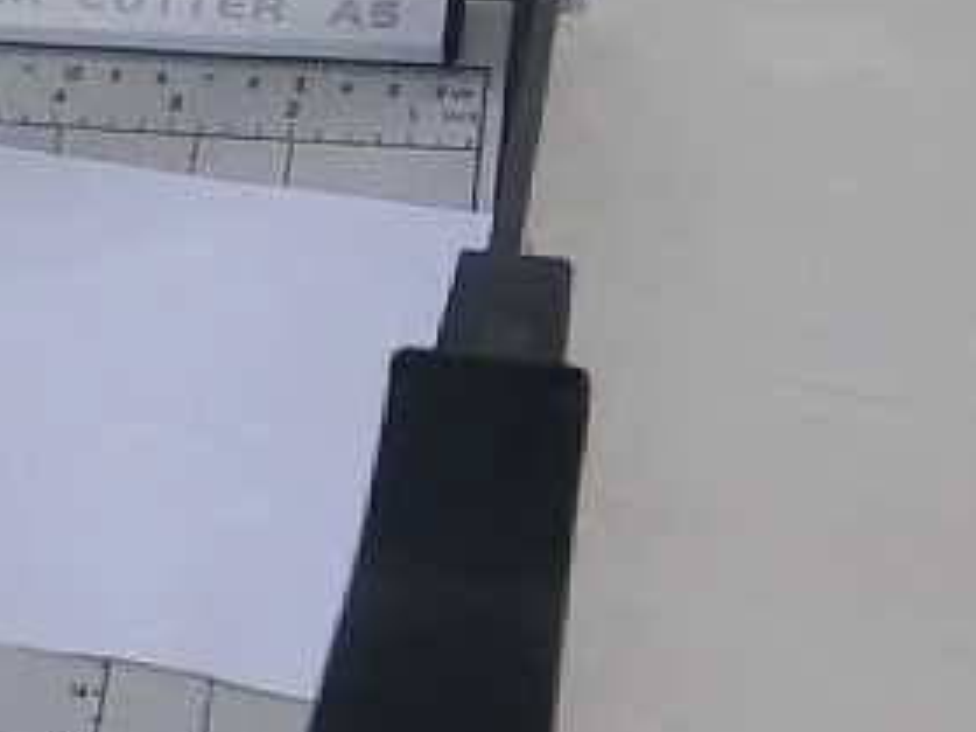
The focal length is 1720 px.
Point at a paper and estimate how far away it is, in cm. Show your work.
Location: (26, 397)
Endpoints: (20, 642), (100, 165)
Size in pixels = √((100 - 20)² + (642 - 165)²) = 484 px
Physical size ≈ 10.2 cm
Distance = focal length × physical size / size in pixels = 1720 × 10.2 / 484 = 36.2 cm
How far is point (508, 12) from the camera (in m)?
0.365
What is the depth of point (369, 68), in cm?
36.3
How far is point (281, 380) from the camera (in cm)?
34.1
